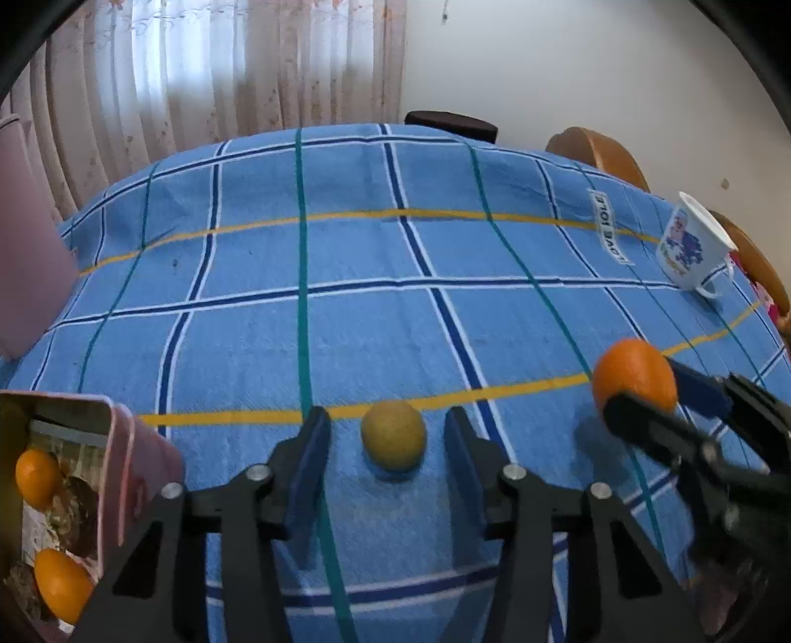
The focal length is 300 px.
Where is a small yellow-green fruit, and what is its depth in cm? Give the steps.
Position in the image: (393, 436)
Edges: (361, 436), (426, 436)
Span in the image = 426 - 361 = 65 px
Real span ≈ 2.4 cm
Distance from the camera = focal length * real span / span in the image = 300 * 2.4 / 65 = 11.1 cm
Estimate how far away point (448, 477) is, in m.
0.111
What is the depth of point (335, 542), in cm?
9.2
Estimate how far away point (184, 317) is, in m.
0.155
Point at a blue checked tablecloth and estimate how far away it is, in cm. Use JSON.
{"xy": [376, 307], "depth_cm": 16.7}
